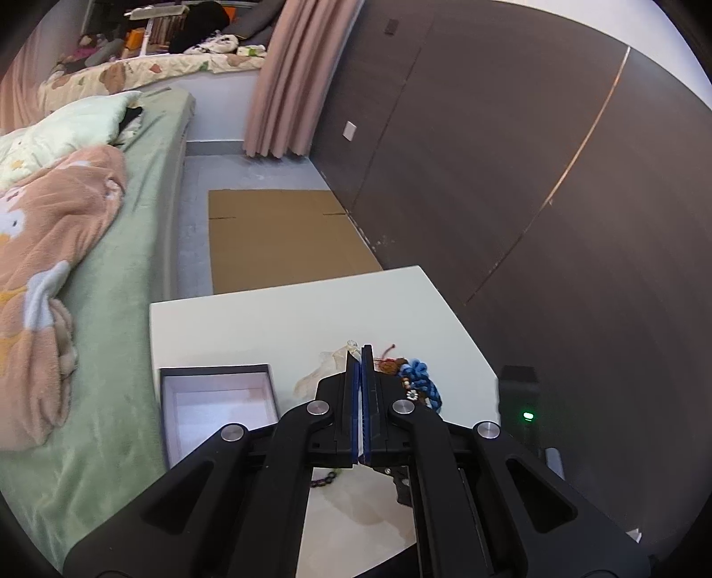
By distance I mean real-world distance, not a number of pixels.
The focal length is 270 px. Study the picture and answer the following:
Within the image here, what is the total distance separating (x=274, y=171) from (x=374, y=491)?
162.0 centimetres

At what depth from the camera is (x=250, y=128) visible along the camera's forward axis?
129.6 cm

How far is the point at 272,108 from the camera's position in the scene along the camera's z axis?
1.244 m

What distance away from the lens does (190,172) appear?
48.65 inches

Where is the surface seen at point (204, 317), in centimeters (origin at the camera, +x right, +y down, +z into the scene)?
(-18.5, 4.0, 29.7)

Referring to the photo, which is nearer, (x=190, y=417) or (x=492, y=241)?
(x=190, y=417)

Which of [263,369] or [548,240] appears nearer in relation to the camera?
[263,369]

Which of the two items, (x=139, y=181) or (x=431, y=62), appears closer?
(x=139, y=181)

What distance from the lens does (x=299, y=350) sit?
0.317 metres

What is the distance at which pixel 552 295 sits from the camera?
1.893 feet

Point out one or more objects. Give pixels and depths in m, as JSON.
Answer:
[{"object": "black gift box", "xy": [218, 408], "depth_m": 0.232}]

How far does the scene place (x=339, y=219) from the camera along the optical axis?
1340 millimetres

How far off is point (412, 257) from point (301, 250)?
444mm

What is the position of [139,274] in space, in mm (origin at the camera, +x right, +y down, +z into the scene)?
(-314, -16, 305)

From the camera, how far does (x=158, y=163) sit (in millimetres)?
489

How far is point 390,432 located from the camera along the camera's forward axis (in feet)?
0.232

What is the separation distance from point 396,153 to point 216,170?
3.320 feet

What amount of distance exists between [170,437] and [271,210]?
117.9 cm
